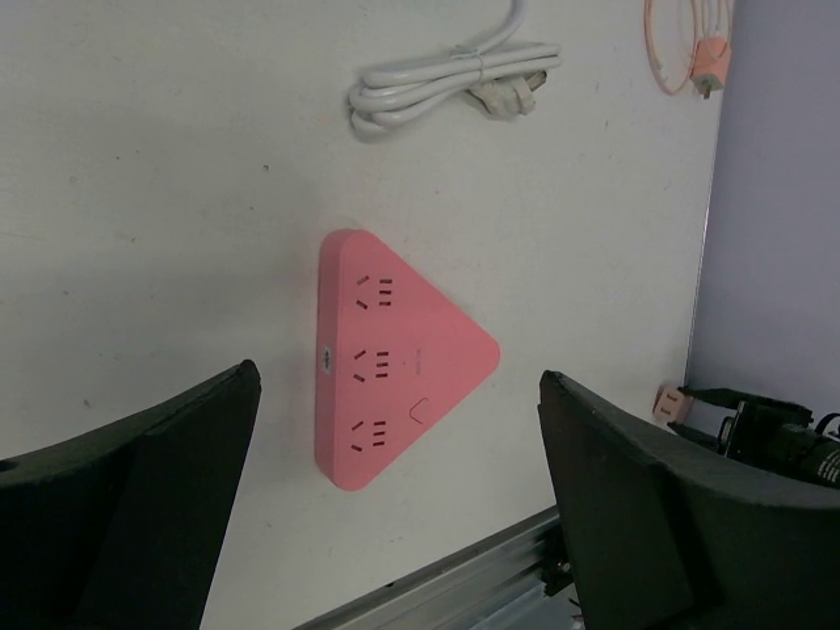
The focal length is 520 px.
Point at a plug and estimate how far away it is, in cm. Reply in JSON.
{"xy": [710, 71], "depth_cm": 56.2}
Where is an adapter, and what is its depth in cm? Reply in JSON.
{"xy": [403, 355], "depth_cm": 30.3}
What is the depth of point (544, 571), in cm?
51.1
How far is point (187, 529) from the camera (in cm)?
10.5
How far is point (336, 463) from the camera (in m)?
0.292
